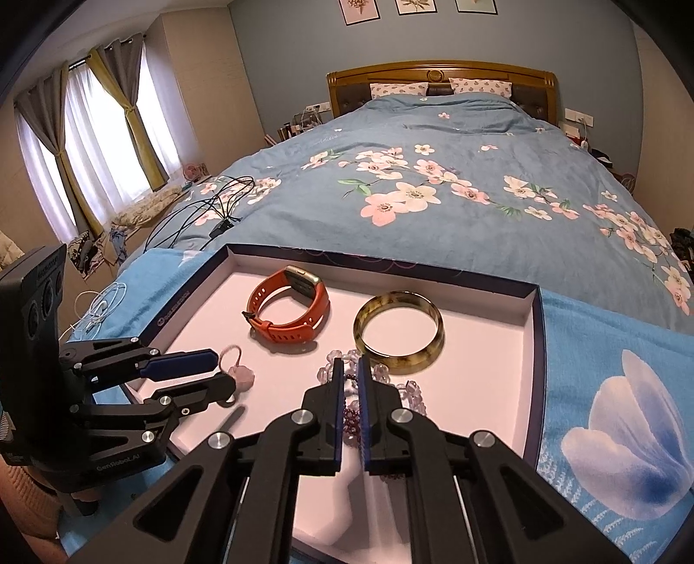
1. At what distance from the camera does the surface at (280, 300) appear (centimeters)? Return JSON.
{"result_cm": 23.0}
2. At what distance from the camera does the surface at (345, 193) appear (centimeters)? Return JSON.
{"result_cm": 46.2}
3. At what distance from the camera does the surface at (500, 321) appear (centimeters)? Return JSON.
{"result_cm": 17.0}
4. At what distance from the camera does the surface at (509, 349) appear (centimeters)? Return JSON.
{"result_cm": 15.4}
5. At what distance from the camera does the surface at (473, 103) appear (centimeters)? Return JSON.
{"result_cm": 116.1}
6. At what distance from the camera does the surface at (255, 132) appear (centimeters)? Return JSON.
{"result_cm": 230.8}
